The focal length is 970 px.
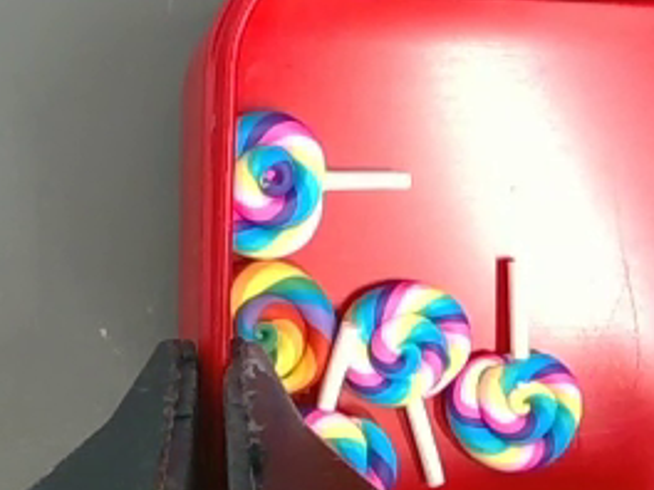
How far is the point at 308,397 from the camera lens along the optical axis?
7.44 inches

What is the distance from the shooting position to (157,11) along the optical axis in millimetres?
193

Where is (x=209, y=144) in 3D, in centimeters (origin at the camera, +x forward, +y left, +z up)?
(14.0, 1.7, 1.5)

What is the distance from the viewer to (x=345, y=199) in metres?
0.19

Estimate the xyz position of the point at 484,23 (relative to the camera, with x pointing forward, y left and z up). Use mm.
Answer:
(199, -31, 44)

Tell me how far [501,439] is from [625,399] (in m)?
0.03

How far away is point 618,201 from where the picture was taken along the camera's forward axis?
20.6 centimetres

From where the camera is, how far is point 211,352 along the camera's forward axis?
0.14 metres

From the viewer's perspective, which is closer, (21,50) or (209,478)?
(209,478)

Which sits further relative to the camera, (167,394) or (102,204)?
(102,204)

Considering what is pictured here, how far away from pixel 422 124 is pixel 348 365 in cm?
5.0

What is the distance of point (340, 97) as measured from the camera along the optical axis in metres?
0.19

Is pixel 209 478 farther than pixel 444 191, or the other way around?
pixel 444 191

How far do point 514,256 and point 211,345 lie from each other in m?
0.09

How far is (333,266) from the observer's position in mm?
192

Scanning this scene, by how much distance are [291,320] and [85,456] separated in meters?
0.09

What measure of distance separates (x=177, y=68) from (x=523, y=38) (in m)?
0.07

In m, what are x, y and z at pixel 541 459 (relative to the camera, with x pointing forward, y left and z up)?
(0.197, -0.042, -0.042)

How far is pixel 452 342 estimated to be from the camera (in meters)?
0.20

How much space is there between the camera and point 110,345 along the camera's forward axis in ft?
0.63

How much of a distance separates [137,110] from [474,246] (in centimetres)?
7.3
